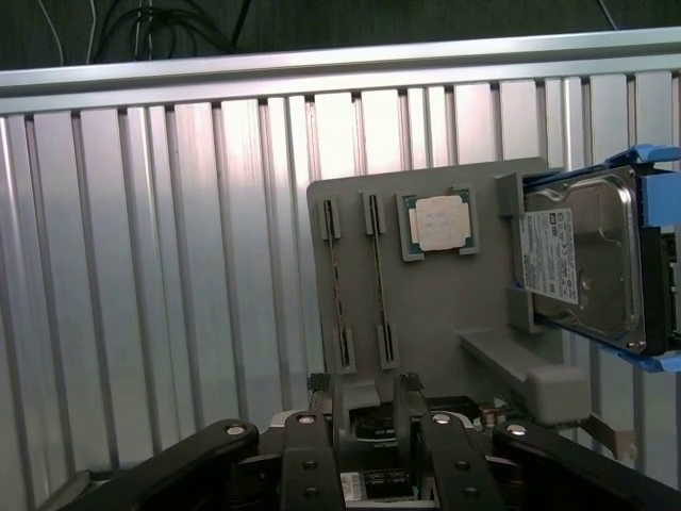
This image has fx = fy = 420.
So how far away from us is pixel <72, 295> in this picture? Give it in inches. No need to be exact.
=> 14 inches
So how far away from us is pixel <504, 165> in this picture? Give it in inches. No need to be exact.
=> 14 inches
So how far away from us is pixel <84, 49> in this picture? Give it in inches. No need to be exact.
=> 47 inches
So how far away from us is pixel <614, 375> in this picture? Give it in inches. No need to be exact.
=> 15 inches
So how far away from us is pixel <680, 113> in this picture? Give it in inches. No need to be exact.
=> 14 inches
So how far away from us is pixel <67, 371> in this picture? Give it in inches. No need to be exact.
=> 14 inches
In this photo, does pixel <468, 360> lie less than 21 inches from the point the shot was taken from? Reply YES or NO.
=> YES
